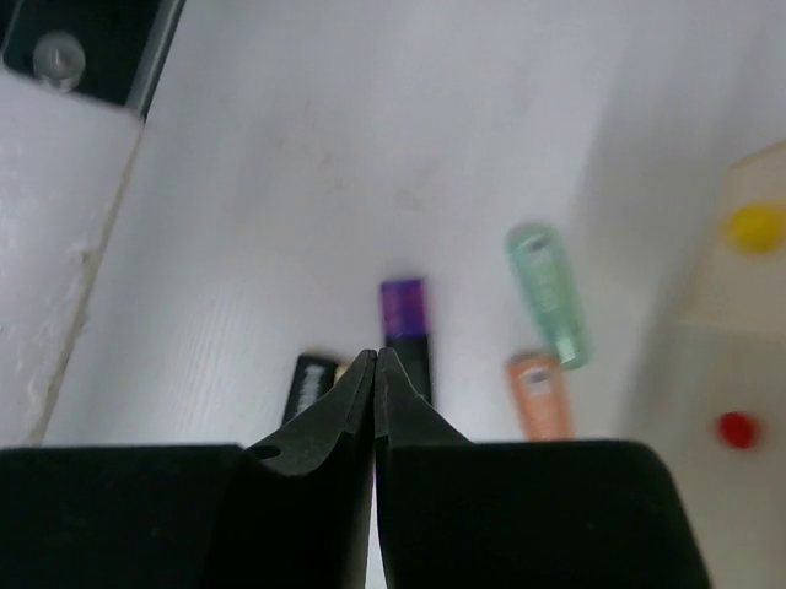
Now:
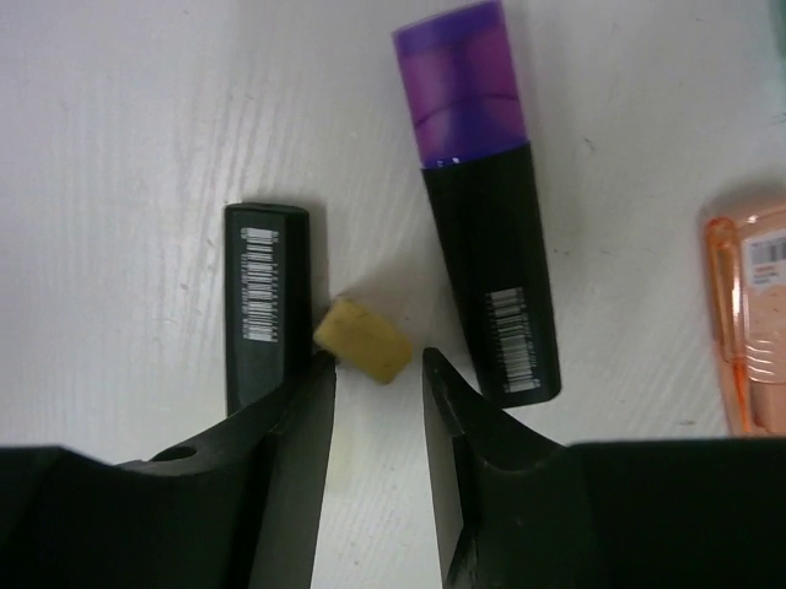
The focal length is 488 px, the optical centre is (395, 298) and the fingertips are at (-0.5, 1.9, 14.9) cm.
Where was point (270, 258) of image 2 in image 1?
[318, 382]
